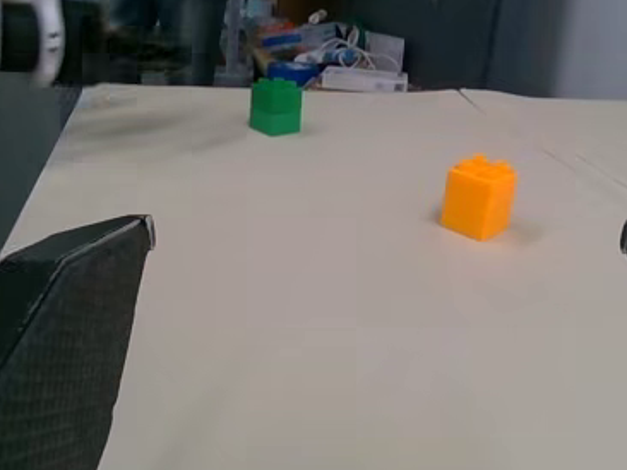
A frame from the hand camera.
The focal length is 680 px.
The depth of pixel 518,220 is 42.5 cm.
Pixel 446,259 lies at a distance from pixel 38,299 of about 31.2 cm.
The distance from the camera to pixel 38,299 is 7.0 cm.
